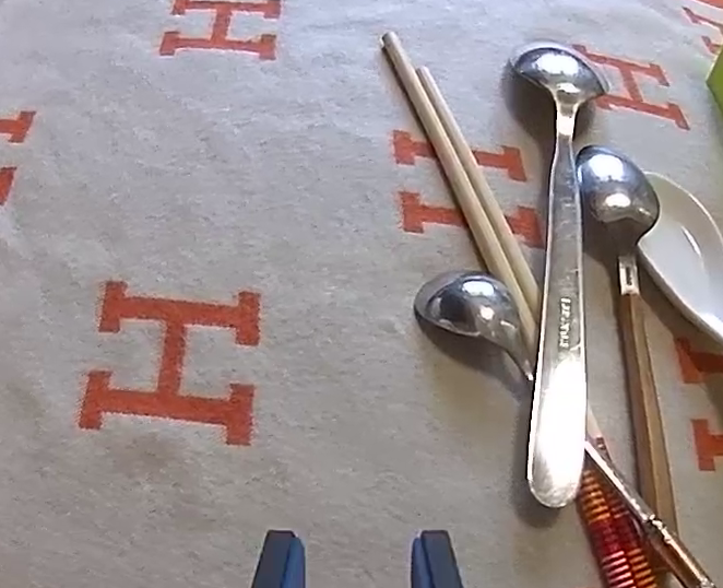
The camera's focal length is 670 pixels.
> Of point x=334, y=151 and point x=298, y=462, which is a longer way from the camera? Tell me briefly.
Looks like point x=334, y=151.
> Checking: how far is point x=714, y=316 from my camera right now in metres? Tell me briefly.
That's 0.197 m.
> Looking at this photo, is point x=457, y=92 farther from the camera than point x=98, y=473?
yep
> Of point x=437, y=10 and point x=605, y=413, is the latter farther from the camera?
nope
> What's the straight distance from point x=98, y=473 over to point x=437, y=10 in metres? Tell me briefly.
Just about 0.232 m.
